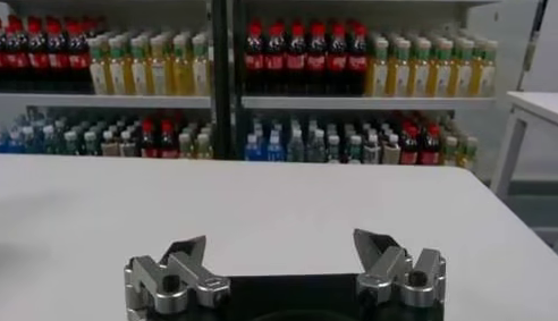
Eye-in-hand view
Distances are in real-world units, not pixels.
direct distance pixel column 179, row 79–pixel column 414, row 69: 81.8 centimeters.
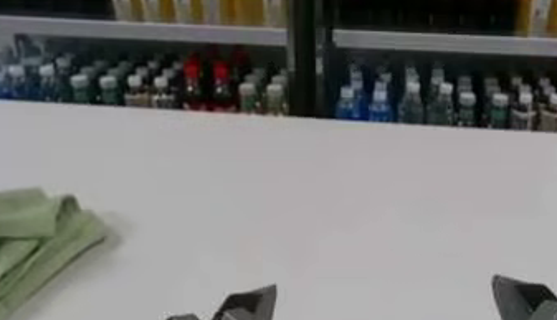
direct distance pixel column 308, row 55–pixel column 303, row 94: 9.3 centimeters.
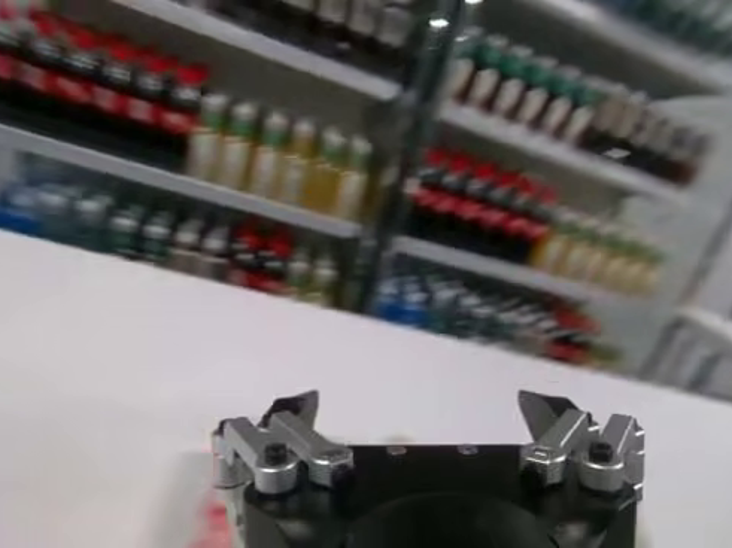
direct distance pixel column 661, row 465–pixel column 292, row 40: 111.9 centimeters.
